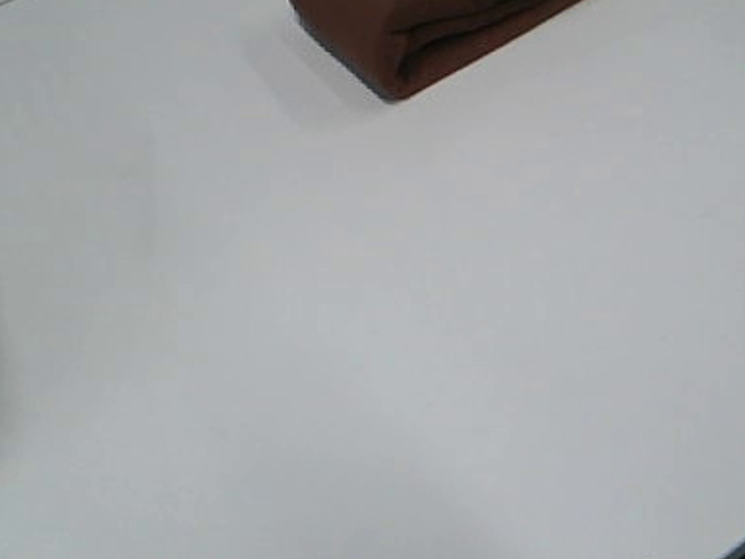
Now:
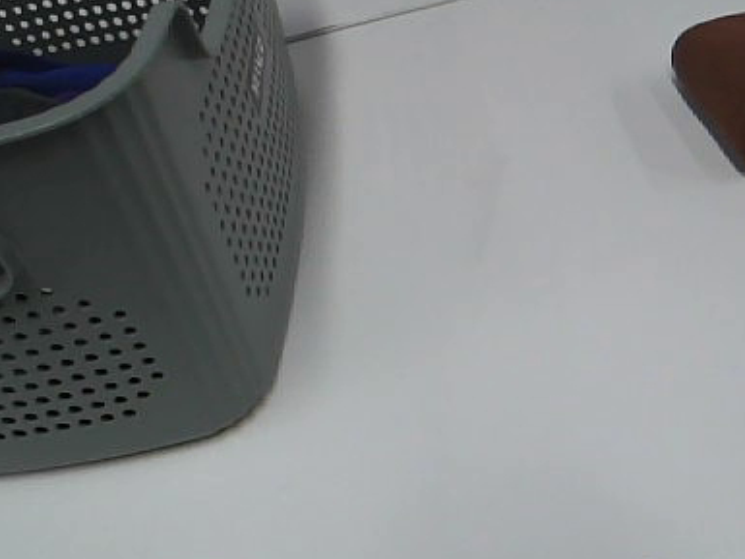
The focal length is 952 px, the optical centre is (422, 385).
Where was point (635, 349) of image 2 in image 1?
[333, 304]
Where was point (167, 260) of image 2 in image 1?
out of view
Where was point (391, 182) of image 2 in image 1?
[33, 194]
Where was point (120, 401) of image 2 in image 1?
out of view
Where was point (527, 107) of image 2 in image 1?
[157, 80]
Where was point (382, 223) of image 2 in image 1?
[34, 241]
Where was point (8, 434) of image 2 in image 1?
out of view
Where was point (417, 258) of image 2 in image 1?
[84, 269]
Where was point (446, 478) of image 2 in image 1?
[179, 493]
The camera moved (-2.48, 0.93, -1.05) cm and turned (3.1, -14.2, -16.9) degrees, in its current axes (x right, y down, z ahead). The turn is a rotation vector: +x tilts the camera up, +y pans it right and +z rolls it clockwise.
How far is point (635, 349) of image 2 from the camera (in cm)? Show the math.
Match in image 1: (333, 304)
Lens distortion: small
Without the rotation = (333, 304) rotated by (-3.1, 14.2, 16.9) degrees = (587, 367)
Parallax in x = 587 - 635 = -48 px
Pixels from centre = 587 - 422 = 165 px
Depth = (focal length * move right - pixels from centre * move ahead) / parallax = (952 * (-2.48) - 165 * (-1.05)) / (-48) = (-2360.96 - (-173.25)) / (-48) = -2187.71 / (-48) = 45.6 cm
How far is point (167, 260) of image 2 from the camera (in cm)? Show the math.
Match in image 1: out of view, so can't triangulate
Depth by eye: about 36.8 cm
